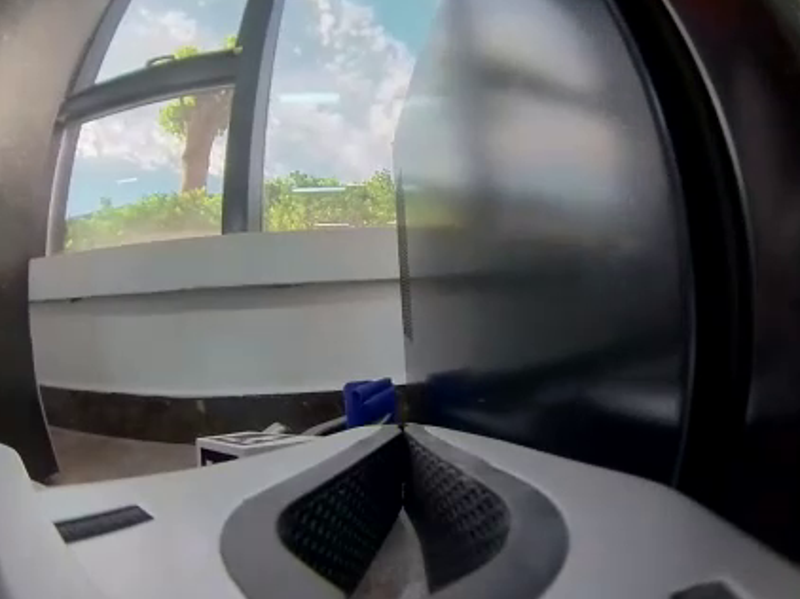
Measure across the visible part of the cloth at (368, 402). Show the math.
Real span ≈ 5.9 cm
Edges: (344, 405), (397, 400)
Apparent span = √((397 − 344)² + (405 − 400)²) = 53 px
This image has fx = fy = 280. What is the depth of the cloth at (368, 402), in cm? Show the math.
Distance = focal length × real span / apparent span = 280 × 5.9 / 53 = 31.2 cm
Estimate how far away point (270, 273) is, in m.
0.46
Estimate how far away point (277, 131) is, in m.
0.80
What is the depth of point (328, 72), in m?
0.84
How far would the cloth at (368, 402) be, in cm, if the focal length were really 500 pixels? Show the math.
Distance = focal length × real span / apparent span = 500 × 5.9 / 53 = 55.7 cm
